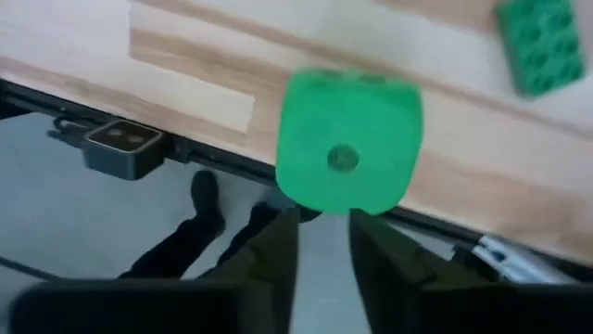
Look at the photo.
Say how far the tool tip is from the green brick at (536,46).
18.1 cm
